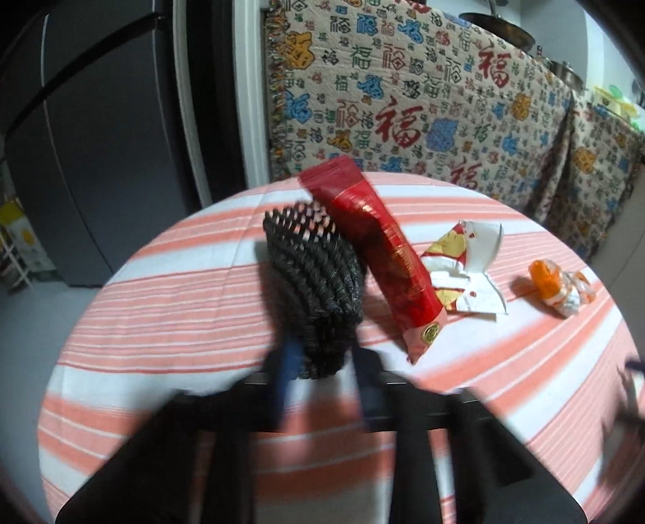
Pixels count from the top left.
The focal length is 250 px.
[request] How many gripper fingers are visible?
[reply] Two gripper fingers are visible.
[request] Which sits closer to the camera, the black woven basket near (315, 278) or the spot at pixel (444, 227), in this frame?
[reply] The black woven basket near (315, 278) is nearer.
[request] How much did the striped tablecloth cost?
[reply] I can't tell the tablecloth's price from a photo.
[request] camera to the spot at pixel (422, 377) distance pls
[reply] Looks like 13 cm.
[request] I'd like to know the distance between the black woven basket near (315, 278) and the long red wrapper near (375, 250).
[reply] Around 4 cm, point to point.
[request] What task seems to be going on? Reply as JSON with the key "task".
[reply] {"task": "picking up or moving items on a striped tabletop"}
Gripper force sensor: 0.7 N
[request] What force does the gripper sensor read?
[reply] 0.7 N
